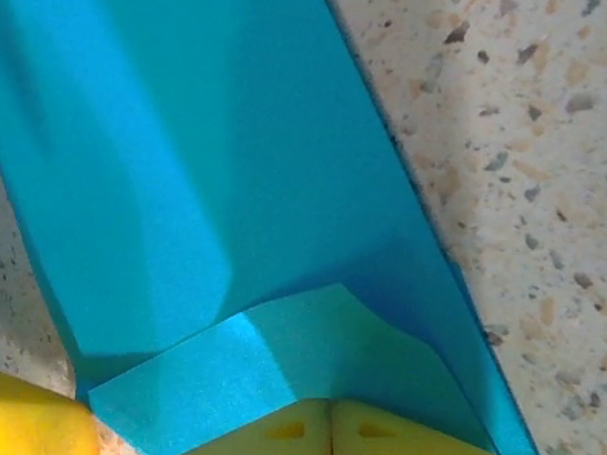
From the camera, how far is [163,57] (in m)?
0.104

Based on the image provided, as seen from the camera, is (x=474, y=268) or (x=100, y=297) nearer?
(x=474, y=268)

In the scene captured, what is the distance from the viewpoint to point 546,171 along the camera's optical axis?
0.069 meters

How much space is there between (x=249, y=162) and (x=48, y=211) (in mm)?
63

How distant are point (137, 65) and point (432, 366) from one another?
0.073 m

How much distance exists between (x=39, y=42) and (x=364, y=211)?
0.085 metres

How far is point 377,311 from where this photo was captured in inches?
3.37

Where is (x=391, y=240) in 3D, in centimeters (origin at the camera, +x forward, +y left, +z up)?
(8.3, -1.2, -0.2)

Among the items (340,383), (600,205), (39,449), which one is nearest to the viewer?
(600,205)

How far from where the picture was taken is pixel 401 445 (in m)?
0.076

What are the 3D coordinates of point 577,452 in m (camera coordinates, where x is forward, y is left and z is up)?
(0.073, -0.033, -0.027)

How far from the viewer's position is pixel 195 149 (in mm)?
103

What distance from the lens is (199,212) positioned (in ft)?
0.346

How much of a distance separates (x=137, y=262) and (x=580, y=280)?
0.270 feet

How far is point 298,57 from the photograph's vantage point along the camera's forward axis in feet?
0.283

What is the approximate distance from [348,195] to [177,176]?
0.036m

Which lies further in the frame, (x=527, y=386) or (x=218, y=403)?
(x=218, y=403)

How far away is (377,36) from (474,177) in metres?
0.023

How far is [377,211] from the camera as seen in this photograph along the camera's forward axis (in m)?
0.083

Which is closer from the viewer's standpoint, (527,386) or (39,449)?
(527,386)

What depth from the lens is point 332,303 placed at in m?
0.090

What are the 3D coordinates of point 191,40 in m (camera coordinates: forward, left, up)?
(0.099, 0.018, 0.031)

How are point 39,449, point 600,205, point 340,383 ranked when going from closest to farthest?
1. point 600,205
2. point 340,383
3. point 39,449
